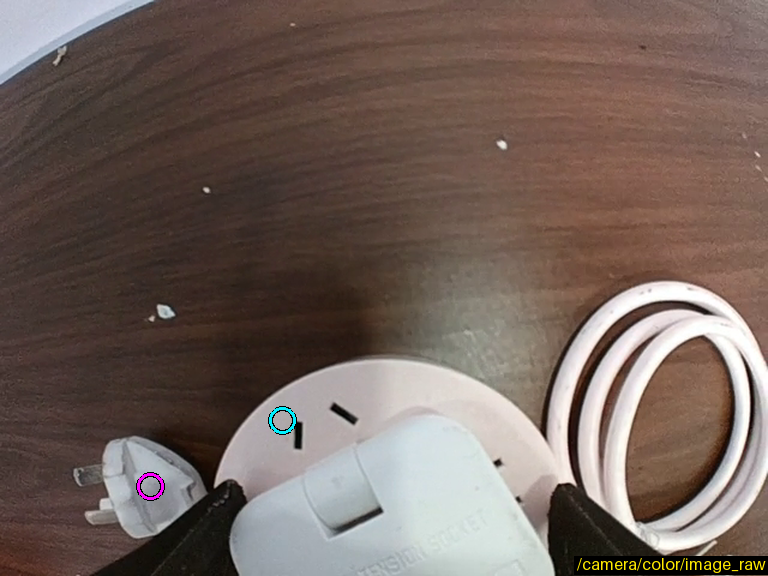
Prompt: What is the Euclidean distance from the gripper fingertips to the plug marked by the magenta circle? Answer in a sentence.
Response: Measured at the fingertips, my distance to the plug marked by the magenta circle is 83 mm.

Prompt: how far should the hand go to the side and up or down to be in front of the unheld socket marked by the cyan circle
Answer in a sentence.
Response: You point straight at the unheld socket marked by the cyan circle after moving 29 mm left and 21 mm up.

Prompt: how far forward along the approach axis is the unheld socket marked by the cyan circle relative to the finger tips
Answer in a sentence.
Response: Measured along the approach axis, the fingertips are short of the unheld socket marked by the cyan circle by 10 mm.

